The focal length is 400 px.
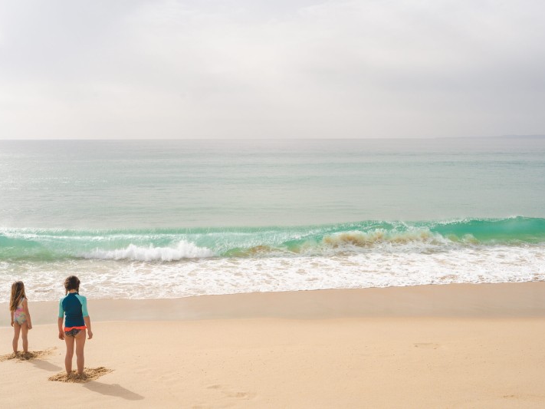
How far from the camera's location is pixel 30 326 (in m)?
6.83

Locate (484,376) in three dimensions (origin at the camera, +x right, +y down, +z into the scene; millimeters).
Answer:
(3177, 2575, 6153)

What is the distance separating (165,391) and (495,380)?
4.78m

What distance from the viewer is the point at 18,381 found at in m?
5.90

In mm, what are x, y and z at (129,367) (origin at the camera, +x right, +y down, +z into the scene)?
(-2289, 2622, 6430)

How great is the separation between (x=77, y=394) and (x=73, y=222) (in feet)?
57.0

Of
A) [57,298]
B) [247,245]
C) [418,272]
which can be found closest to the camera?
[57,298]

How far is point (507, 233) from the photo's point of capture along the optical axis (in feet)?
62.0

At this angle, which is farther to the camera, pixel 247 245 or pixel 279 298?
pixel 247 245

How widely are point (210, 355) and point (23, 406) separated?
9.15 ft

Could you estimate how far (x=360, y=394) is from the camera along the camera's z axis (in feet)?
18.2

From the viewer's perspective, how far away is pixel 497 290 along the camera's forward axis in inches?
453

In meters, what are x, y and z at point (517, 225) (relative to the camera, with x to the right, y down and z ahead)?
(11.77, 1.04, 19.84)

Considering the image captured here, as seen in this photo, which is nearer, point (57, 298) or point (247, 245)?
point (57, 298)

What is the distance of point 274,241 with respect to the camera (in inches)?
682

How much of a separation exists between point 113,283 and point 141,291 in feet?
4.15

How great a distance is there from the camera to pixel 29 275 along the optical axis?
12.8 m

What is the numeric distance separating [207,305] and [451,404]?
636 cm

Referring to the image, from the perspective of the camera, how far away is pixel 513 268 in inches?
539

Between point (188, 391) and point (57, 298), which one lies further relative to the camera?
point (57, 298)

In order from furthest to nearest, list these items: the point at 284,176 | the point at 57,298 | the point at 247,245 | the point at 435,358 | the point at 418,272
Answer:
the point at 284,176
the point at 247,245
the point at 418,272
the point at 57,298
the point at 435,358

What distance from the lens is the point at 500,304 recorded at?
1050 centimetres

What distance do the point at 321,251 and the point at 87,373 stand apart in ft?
36.3
